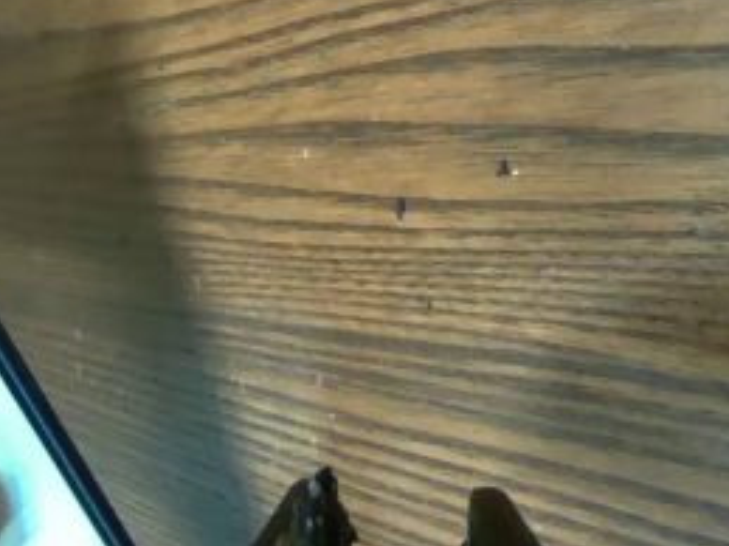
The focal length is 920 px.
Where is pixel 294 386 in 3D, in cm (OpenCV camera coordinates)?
(-1.2, 2.0, 16.9)

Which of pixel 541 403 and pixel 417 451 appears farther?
pixel 417 451

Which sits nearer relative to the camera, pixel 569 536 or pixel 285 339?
pixel 569 536

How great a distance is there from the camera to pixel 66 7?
185 millimetres

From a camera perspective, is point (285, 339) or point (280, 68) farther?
point (285, 339)

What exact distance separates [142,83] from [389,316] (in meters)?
0.07

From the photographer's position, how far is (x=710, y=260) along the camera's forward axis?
0.325 feet

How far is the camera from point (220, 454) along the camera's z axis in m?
0.20

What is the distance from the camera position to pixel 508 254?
0.12m

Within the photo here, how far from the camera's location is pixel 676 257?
0.10m

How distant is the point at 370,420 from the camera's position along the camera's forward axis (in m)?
0.15

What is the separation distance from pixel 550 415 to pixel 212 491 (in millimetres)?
103

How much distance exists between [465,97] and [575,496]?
0.185 feet

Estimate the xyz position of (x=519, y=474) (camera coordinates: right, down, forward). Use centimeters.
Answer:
(2.2, 2.9, 13.3)

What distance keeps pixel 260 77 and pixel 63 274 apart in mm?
104

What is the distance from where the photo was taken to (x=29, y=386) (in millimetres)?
160

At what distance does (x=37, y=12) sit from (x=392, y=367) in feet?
0.37

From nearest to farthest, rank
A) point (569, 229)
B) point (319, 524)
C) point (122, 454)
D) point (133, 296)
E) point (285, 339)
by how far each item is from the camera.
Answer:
point (319, 524) < point (569, 229) < point (285, 339) < point (133, 296) < point (122, 454)

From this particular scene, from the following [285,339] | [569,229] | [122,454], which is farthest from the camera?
[122,454]

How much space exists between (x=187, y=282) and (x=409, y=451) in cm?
6.1

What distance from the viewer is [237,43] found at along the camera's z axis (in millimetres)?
148

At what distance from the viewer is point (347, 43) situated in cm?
12.9

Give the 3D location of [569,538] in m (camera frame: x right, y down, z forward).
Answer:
(0.029, 0.037, 0.130)
